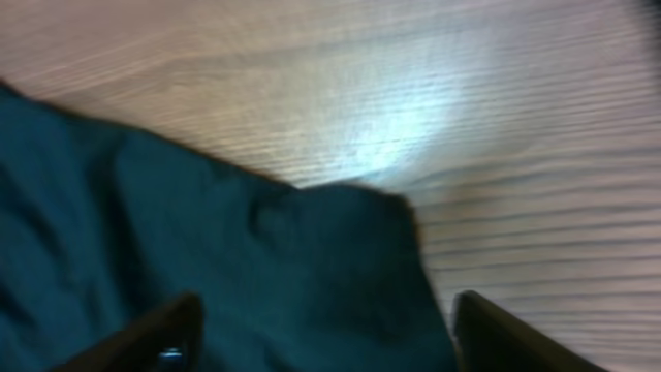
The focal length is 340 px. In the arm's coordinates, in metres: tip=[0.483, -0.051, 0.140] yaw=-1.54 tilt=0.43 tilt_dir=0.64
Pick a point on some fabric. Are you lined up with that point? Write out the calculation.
Fabric: pixel (140, 222)
Where the gripper would land: (378, 225)
Error right in the picture ≈ -0.177 m
Error up in the picture ≈ -0.007 m
Picture right, in the arm's axes = (cos(yaw), sin(yaw)) = (cos(-1.54), sin(-1.54)) = (0.031, -1.000)
Picture up, in the arm's axes = (-sin(yaw), cos(yaw)) = (1.000, 0.031)
Move = error right × picture right + error up × picture up = -0.177 × (0.031, -1.000) + (-0.007) × (1.000, 0.031) = (-0.012, 0.177) m
Target = tip + move = (0.483, -0.051) + (-0.012, 0.177) = (0.471, 0.126) m
Distance to move = √((-0.012)² + 0.177²) = 0.177 m
Lined up (within 0.02 m)? 0.177 ≥ 0.02, so no
